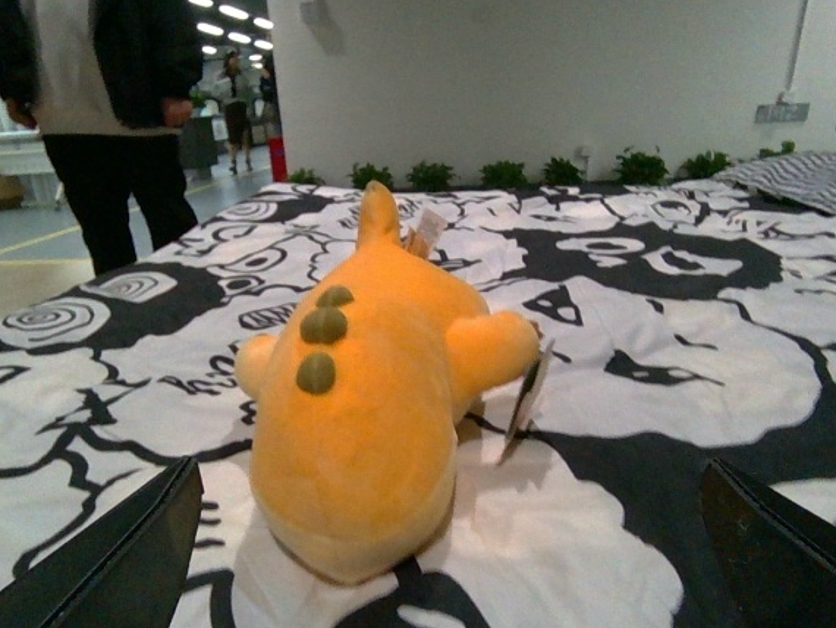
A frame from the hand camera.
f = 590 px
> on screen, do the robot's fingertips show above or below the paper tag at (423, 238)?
below
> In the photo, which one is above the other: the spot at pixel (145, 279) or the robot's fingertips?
the spot at pixel (145, 279)
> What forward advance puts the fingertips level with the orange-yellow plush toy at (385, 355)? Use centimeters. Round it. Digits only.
15
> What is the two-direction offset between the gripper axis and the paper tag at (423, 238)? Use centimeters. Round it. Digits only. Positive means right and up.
(1, -7)
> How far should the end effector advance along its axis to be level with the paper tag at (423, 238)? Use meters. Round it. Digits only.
0.32
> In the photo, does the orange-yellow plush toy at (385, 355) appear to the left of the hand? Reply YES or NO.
YES
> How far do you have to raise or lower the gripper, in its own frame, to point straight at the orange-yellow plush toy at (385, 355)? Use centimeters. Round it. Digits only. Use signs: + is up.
-7
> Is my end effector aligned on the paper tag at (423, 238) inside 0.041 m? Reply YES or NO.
NO
